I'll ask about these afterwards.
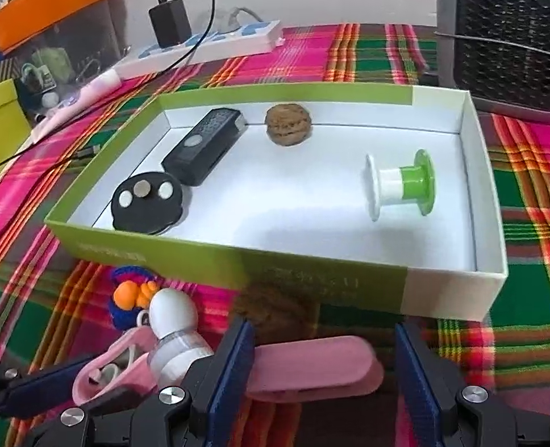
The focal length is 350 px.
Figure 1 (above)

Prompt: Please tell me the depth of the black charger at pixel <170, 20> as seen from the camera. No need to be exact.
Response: approximately 405 millimetres

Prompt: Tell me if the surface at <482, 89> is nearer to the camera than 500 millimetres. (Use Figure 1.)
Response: yep

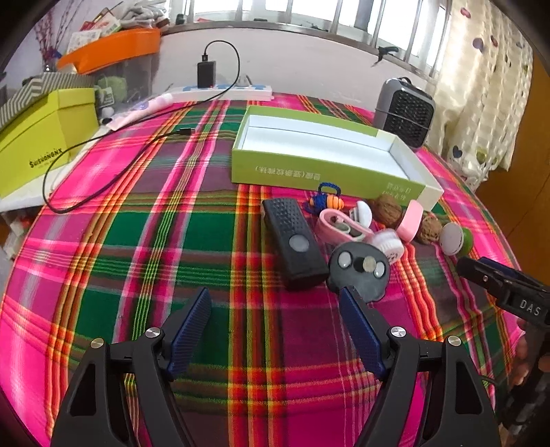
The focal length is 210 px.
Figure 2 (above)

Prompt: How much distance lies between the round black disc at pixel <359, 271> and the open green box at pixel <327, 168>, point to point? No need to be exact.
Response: approximately 95 millimetres

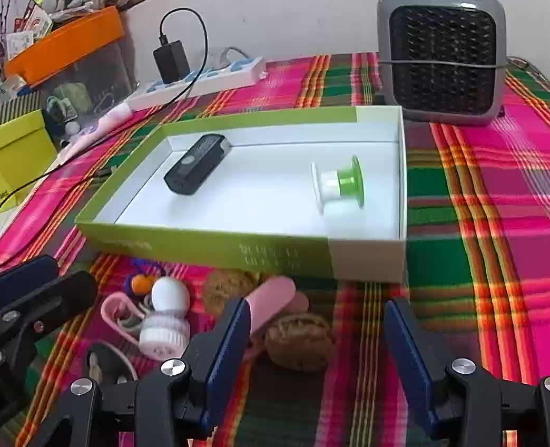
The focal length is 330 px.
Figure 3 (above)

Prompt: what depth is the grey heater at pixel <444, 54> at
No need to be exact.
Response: approximately 216 millimetres

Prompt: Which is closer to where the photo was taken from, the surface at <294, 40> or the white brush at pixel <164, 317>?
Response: the white brush at pixel <164, 317>

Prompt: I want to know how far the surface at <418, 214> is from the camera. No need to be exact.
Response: approximately 195 millimetres

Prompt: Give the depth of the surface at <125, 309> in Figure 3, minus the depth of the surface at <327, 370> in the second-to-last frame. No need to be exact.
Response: 79 millimetres

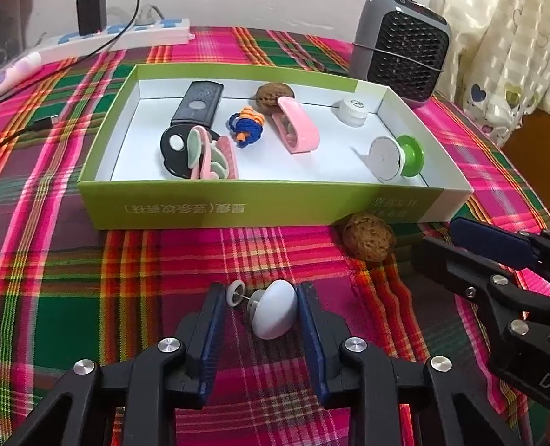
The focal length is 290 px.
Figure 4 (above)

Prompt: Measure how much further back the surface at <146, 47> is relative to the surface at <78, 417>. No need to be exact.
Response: approximately 267 millimetres

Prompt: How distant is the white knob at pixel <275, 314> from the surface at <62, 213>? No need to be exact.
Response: approximately 133 millimetres

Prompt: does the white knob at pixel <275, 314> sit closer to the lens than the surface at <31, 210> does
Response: yep

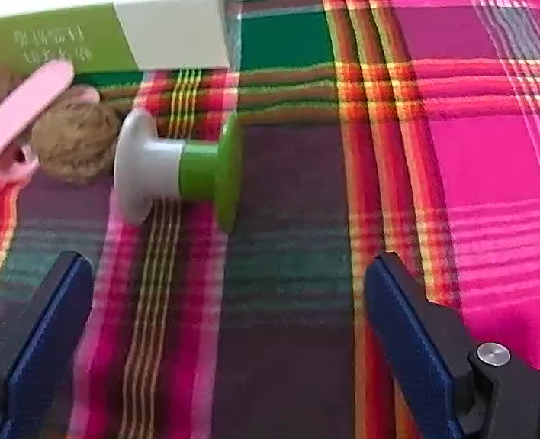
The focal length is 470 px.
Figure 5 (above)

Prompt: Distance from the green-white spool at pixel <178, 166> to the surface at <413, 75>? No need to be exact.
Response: approximately 96 millimetres

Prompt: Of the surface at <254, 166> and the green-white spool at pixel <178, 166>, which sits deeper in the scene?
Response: the surface at <254, 166>

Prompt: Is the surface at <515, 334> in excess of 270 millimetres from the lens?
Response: nope

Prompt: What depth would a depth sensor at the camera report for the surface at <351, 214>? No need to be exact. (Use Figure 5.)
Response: approximately 139 millimetres

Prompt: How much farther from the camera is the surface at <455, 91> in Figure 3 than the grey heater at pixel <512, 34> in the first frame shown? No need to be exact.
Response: 58 millimetres

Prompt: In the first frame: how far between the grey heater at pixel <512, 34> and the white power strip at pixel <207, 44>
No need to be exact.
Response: approximately 351 millimetres

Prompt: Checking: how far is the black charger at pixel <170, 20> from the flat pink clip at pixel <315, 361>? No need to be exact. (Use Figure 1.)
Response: approximately 465 millimetres

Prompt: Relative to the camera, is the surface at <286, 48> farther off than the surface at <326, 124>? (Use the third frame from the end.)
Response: yep

